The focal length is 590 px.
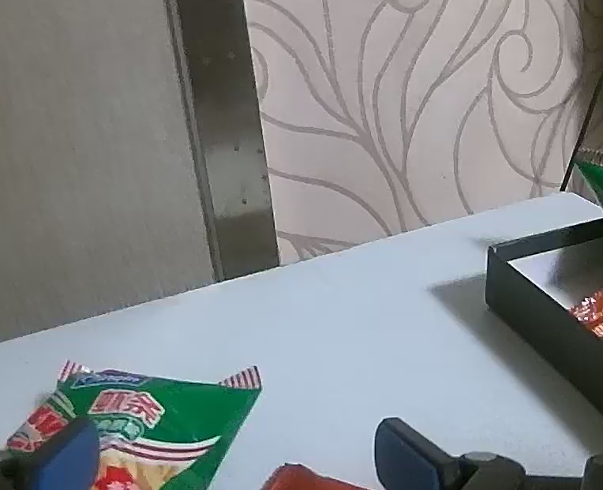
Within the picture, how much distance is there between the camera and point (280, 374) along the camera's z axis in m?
0.333

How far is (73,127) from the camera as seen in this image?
422 mm

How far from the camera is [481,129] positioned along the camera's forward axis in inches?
24.25

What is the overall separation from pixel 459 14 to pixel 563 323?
37.6 cm

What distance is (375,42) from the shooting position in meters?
0.535

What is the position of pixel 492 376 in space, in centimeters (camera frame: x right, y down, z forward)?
(10.9, 7.3, 31.6)

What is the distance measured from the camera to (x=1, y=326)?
1.510 ft

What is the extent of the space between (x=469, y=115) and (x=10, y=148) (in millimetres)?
451

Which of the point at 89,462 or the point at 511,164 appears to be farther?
the point at 511,164

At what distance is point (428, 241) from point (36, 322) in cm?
33.9

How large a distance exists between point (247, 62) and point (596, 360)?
322mm

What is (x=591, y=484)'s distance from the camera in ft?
0.265

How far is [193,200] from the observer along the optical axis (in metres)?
0.480

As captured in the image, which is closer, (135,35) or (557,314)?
(557,314)

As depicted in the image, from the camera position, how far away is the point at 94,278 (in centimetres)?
47.5

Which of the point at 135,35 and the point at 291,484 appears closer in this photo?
the point at 291,484

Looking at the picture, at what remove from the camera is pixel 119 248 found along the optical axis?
0.473 meters

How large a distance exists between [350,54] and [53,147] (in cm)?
28.1

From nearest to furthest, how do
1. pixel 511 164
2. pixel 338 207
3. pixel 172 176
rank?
pixel 172 176 → pixel 338 207 → pixel 511 164

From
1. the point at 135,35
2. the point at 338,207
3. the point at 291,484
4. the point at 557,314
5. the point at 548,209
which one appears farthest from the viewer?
the point at 338,207

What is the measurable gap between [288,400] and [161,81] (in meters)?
0.262

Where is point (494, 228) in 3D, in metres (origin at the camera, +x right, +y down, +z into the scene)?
(0.163, -0.016, 0.477)

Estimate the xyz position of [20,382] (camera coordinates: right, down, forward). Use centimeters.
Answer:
(-18.1, 8.7, 34.0)
